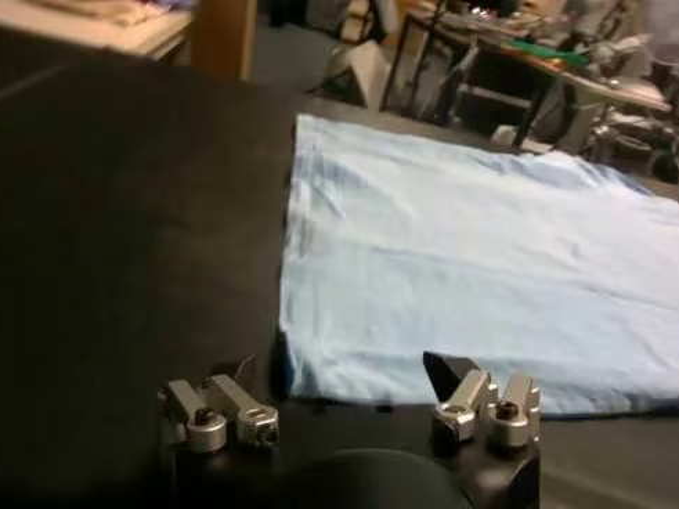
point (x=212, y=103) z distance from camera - 52 cm
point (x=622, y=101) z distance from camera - 153 cm
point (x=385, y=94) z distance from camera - 341 cm
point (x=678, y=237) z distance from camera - 54 cm
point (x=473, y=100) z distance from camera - 396 cm
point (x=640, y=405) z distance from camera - 29 cm
